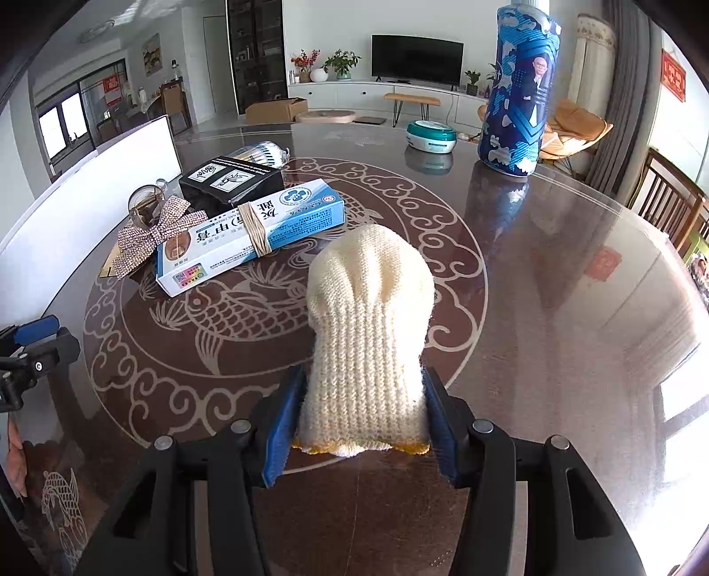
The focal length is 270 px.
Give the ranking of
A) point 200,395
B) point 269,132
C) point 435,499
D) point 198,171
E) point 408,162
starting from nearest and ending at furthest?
point 435,499
point 200,395
point 198,171
point 408,162
point 269,132

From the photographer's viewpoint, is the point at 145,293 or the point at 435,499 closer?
the point at 435,499

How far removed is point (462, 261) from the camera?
183 millimetres

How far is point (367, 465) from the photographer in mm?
103

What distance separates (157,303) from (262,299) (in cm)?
8.7

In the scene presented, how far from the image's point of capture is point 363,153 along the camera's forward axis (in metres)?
0.314

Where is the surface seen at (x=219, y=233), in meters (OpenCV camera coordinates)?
(-0.096, -0.049, 0.165)

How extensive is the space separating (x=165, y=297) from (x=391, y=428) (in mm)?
177

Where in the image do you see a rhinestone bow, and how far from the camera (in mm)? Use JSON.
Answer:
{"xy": [154, 235], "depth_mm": 157}

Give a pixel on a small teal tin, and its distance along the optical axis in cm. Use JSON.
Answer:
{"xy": [432, 134], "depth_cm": 30.3}

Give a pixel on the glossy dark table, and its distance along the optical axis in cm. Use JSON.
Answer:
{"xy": [554, 310], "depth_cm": 15.5}

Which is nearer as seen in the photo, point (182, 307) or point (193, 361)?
point (193, 361)

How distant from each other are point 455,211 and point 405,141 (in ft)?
0.681

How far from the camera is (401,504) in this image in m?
0.091

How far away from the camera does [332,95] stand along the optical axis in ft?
7.278

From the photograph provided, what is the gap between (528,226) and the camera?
0.717 ft

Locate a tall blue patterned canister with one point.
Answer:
(519, 89)

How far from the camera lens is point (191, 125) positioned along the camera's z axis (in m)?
3.032

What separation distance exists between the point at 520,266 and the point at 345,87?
2912 millimetres

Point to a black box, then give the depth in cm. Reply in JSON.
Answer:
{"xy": [233, 178], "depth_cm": 19.8}

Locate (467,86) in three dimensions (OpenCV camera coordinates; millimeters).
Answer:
(1032, -2085, 1829)

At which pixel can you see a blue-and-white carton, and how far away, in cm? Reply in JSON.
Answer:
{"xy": [291, 222], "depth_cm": 17.6}

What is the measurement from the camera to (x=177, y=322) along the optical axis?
149mm
